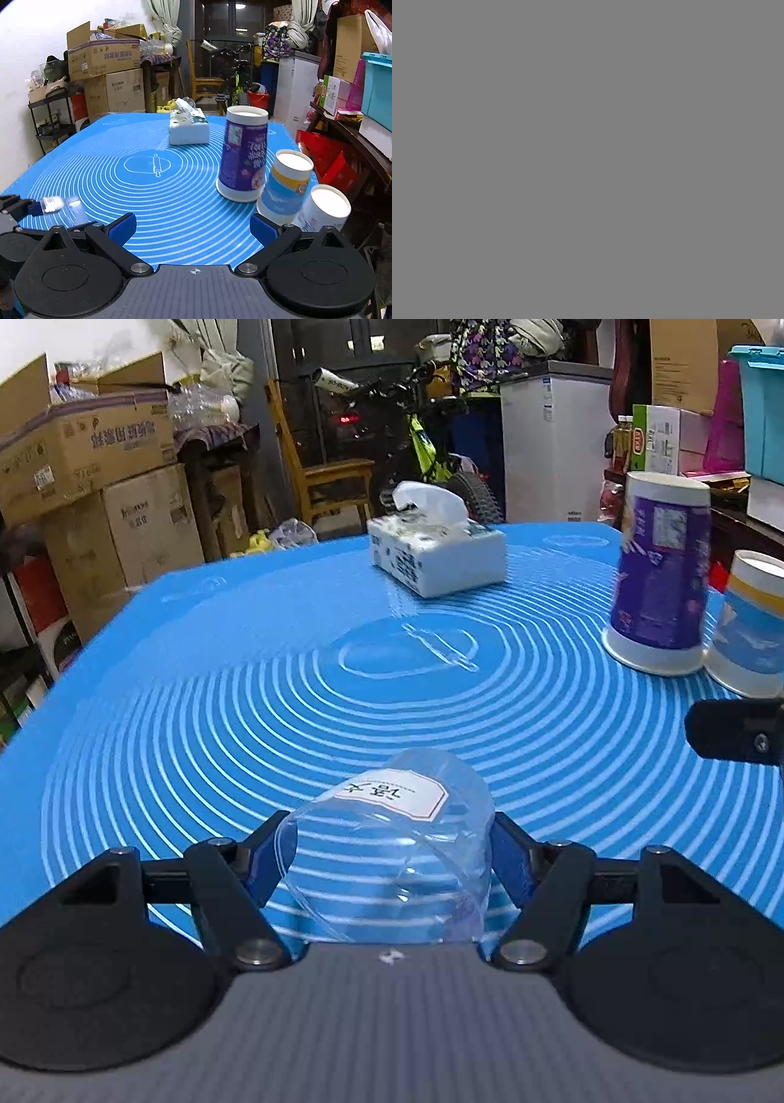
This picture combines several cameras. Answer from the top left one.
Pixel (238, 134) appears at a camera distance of 0.221 m.
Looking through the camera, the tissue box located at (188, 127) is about 0.398 m away.
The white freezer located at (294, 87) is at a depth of 1.180 m.
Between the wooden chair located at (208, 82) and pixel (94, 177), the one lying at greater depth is the wooden chair located at (208, 82).
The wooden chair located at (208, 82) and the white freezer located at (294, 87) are 1.082 m apart.
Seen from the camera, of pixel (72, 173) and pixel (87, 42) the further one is pixel (87, 42).
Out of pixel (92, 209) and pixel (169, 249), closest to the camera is pixel (169, 249).
